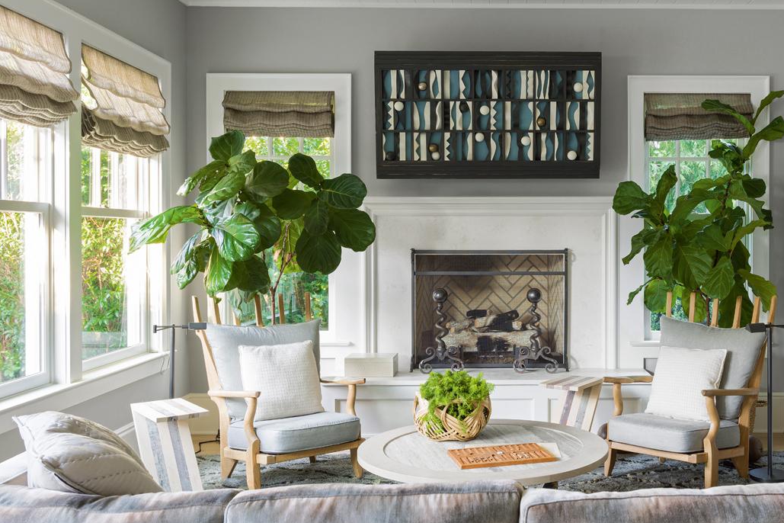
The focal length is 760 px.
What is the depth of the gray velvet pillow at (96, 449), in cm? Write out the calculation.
Endpoints: (26, 475), (162, 489)
Physical size ≈ 32.3 cm
Size in pixels = sqrt((162 - 26)^2 + (489 - 475)^2) = 137 px
Distance from the camera = focal length * physical size / size in pixels = 760 * 32.3 / 137 = 179.2 cm
